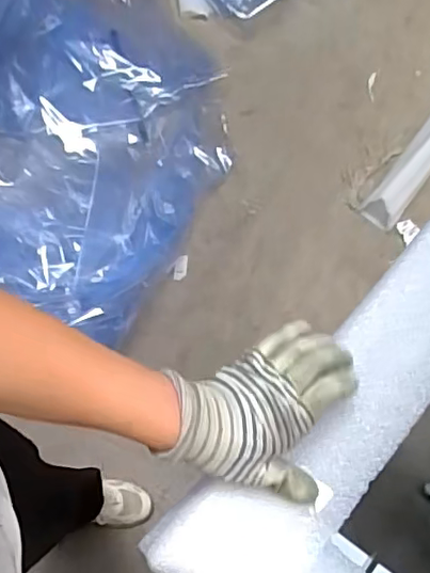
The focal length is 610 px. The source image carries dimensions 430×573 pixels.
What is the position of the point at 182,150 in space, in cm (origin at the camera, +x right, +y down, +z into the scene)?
(-8.4, -33.9, 169.0)

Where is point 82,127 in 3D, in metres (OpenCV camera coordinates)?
(-0.349, -0.402, 1.713)

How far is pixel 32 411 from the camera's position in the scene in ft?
1.19

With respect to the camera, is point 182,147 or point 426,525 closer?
point 426,525

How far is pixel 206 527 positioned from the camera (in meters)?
0.42

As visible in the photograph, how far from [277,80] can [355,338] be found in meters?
1.52

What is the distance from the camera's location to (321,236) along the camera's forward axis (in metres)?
1.64

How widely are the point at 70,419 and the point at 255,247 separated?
1288mm

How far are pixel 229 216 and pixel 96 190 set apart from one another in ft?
1.17

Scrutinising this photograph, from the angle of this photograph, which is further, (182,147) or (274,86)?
(274,86)

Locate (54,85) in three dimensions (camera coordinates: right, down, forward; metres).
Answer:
(-0.423, -0.510, 1.734)

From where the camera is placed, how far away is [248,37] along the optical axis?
1950 mm

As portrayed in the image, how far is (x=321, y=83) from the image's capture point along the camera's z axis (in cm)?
192.1

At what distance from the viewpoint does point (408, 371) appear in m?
0.50

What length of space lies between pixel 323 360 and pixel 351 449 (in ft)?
0.27

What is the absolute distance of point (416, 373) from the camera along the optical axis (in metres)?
0.50

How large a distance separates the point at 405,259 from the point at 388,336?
76 millimetres

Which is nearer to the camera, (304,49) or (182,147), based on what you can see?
(182,147)

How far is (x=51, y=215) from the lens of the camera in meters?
1.54

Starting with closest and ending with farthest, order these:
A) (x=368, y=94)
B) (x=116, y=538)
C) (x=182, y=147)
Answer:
(x=116, y=538) → (x=182, y=147) → (x=368, y=94)

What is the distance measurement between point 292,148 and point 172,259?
53.6cm

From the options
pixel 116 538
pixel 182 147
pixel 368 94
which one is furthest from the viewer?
pixel 368 94

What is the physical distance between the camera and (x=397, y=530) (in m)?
1.32
